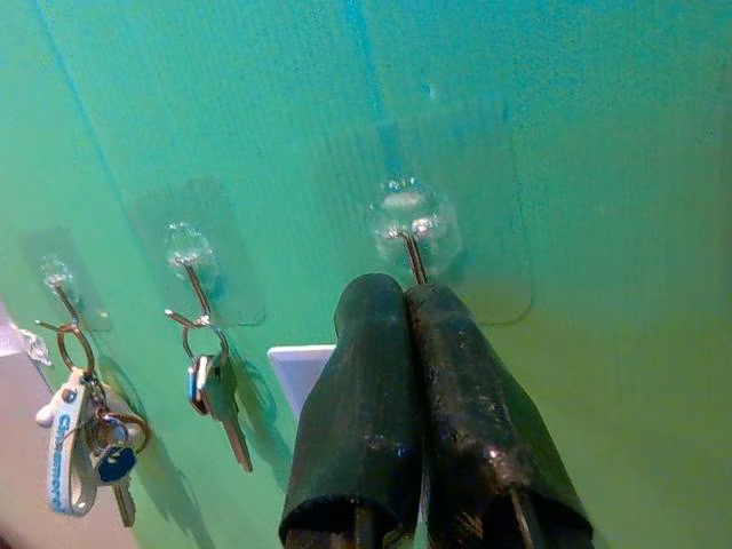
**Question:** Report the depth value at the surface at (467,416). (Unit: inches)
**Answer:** 2.4 inches

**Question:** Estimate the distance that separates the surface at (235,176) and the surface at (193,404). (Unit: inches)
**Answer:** 3.5 inches

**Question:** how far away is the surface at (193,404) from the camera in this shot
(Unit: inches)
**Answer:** 6.8 inches

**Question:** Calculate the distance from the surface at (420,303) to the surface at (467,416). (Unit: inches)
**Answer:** 1.4 inches

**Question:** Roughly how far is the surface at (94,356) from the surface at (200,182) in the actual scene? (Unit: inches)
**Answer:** 6.1 inches

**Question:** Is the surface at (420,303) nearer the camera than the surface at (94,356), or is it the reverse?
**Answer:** the surface at (420,303)

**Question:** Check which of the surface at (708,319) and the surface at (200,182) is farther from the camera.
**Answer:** the surface at (200,182)

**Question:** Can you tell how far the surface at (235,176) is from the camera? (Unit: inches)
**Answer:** 5.8 inches

